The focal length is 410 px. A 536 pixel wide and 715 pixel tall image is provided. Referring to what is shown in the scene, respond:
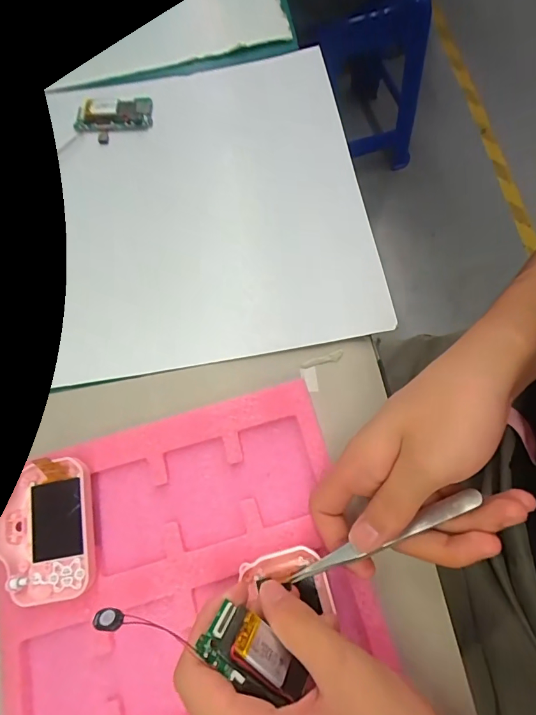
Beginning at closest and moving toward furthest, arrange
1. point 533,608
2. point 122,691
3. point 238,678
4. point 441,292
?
1. point 238,678
2. point 122,691
3. point 533,608
4. point 441,292

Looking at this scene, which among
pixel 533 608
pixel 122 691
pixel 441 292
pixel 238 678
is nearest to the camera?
pixel 238 678

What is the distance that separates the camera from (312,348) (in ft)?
1.02

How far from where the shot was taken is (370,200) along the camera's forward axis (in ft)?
3.80

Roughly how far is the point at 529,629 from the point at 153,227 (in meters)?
0.67

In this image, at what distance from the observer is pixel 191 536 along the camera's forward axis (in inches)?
10.69

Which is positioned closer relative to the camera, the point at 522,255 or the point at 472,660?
the point at 472,660

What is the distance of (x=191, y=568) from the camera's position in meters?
0.26

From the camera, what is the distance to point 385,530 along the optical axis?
8.57 inches

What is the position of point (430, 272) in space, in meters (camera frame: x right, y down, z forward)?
(0.469, -0.246, 1.174)

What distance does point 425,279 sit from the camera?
3.798ft

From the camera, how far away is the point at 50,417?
11.83 inches

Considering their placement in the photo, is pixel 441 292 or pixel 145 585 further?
pixel 441 292

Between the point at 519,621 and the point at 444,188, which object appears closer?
the point at 519,621

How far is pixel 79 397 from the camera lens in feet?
1.00

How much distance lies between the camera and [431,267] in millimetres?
1174

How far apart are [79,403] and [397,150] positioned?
1.22 m

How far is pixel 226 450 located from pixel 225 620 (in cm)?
10.4

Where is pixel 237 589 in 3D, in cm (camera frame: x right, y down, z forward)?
(-1.6, 12.5, 21.8)

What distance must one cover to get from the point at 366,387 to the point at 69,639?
0.25 m

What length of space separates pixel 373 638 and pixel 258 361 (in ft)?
0.63

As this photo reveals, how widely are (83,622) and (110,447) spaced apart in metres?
0.11

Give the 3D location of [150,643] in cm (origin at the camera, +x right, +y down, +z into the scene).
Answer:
(-7.2, 17.6, 25.0)
